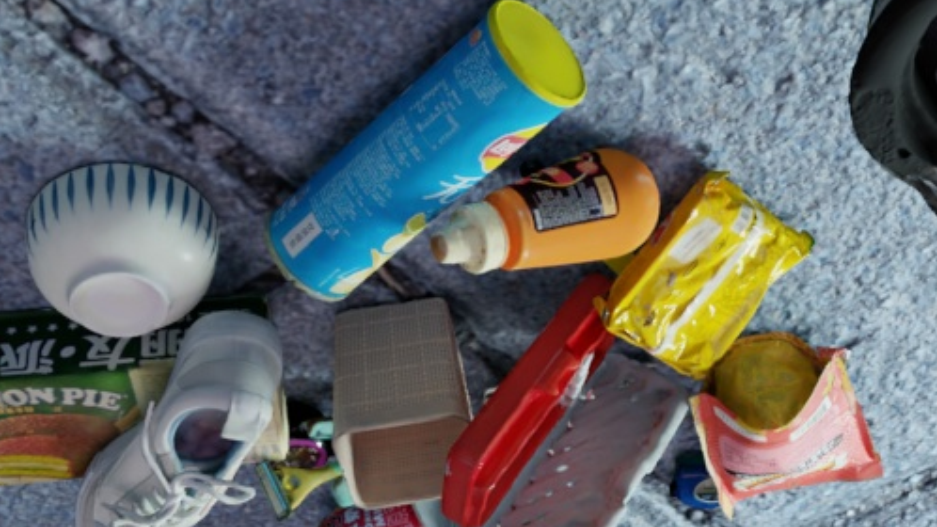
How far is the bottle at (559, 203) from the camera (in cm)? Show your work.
Opposite edges: (431, 249), (659, 191)
Actual size ≈ 14.1 cm
Size in pixels = sqrt((659 - 431)^2 + (249 - 191)^2) = 235 px
Focal length ≈ 1730 px
Distance = focal length * actual size / size in pixels = 1730 * 14.1 / 235 = 103.8 cm
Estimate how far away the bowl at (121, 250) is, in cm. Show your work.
Opposite edges: (27, 249), (219, 249)
Actual size ≈ 11.7 cm
Size in pixels = 219 - 27 = 192 px
Distance = focal length * actual size / size in pixels = 1730 * 11.7 / 192 = 105.4 cm
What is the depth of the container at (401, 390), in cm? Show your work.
Opposite edges: (401, 303), (401, 505)
Actual size ≈ 13.5 cm
Size in pixels = 505 - 303 = 202 px
Distance = focal length * actual size / size in pixels = 1730 * 13.5 / 202 = 115.6 cm
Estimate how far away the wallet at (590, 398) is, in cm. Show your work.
Opposite edges: (522, 462), (672, 382)
Actual size ≈ 12.3 cm
Size in pixels = sqrt((672 - 522)^2 + (462 - 382)^2) = 170 px
Distance = focal length * actual size / size in pixels = 1730 * 12.3 / 170 = 125.2 cm
